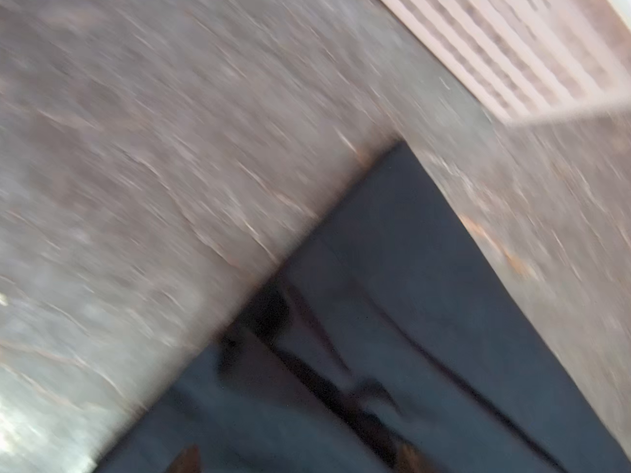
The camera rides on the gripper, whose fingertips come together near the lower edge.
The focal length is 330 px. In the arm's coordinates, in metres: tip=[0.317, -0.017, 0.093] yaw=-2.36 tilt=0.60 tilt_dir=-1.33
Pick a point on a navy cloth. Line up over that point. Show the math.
Navy cloth: at (384, 345)
Spot straight below the gripper: (240, 384)
Error right in the image ~ 0.090 m
Error up in the image ~ 0.015 m
Image right, in the arm's axes = (cos(yaw), sin(yaw)) = (cos(-2.36), sin(-2.36)) = (-0.710, -0.704)
Image up, in the arm's axes = (-sin(yaw), cos(yaw)) = (0.704, -0.710)
Move = error right * image right + error up * image up = 0.090 * (-0.710, -0.704) + 0.015 * (0.704, -0.710) = (-0.053, -0.074) m
New position = tip + move = (0.317, -0.017) + (-0.053, -0.074) = (0.264, -0.091) m
Distance to move = sqrt((-0.053)**2 + (-0.074)**2) = 0.091 m
Lined up before moving (within 0.02 m)? 0.091 >= 0.02, so no
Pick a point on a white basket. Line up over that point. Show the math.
White basket: at (552, 51)
Spot straight below the gripper: (240, 384)
Error right in the image ~ 0.145 m
Error up in the image ~ 0.160 m
Image right, in the arm's axes = (cos(yaw), sin(yaw)) = (cos(-2.36), sin(-2.36)) = (-0.710, -0.704)
Image up, in the arm's axes = (-sin(yaw), cos(yaw)) = (0.704, -0.710)
Move = error right * image right + error up * image up = 0.145 * (-0.710, -0.704) + 0.160 * (0.704, -0.710) = (0.010, -0.216) m
New position = tip + move = (0.317, -0.017) + (0.010, -0.216) = (0.327, -0.233) m
Distance to move = sqrt(0.010**2 + (-0.216)**2) = 0.216 m
Lined up before moving (within 0.02 m)? 0.216 >= 0.02, so no
